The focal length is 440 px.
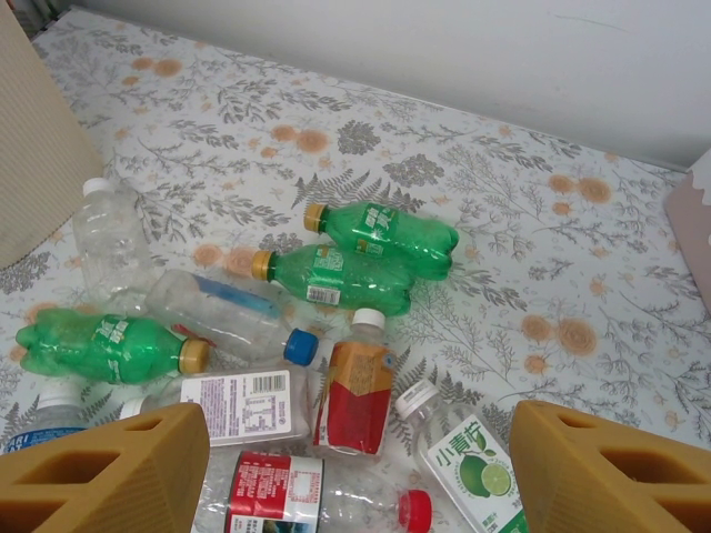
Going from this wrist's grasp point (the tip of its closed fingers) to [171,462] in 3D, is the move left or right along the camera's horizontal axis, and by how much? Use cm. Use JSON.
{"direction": "left", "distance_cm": 3.4}

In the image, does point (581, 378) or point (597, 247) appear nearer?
point (581, 378)

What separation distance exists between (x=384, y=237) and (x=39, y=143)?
361 millimetres

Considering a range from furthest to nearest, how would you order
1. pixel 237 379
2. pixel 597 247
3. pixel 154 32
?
pixel 154 32, pixel 597 247, pixel 237 379

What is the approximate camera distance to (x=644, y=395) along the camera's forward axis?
16.37 inches

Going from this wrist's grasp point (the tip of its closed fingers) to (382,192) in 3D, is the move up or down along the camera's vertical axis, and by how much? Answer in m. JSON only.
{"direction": "up", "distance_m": 0.122}

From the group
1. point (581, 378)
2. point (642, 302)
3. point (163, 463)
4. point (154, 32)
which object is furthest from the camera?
point (154, 32)

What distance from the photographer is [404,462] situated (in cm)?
38.5

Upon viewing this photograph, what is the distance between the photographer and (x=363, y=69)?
664mm

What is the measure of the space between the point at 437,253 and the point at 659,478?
366 mm

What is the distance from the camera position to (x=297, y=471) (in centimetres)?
32.5

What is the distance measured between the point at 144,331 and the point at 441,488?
29.3cm

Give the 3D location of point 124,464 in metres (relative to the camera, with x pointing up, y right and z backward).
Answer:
(-0.031, -0.035, -0.066)

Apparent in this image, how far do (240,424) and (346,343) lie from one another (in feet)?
0.36

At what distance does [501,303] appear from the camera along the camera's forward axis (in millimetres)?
461

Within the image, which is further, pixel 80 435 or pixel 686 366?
pixel 686 366

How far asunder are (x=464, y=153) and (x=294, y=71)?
0.915 feet

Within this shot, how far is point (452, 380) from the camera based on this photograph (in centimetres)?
42.1

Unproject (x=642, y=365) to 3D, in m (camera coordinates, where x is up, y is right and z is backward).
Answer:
(-0.100, 0.284, -0.430)

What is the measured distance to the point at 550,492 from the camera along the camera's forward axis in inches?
3.02

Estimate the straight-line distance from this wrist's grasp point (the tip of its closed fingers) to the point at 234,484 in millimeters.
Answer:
265

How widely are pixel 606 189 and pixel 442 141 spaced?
0.21 m

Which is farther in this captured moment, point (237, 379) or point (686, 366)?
point (686, 366)

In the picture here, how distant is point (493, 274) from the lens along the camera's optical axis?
47.8cm

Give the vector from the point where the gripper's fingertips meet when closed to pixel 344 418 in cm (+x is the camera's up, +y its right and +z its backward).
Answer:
(-8.7, -1.0, -25.2)

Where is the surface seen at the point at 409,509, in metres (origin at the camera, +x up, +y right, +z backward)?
(-0.189, 0.041, -0.337)

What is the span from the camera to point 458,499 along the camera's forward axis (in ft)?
1.10
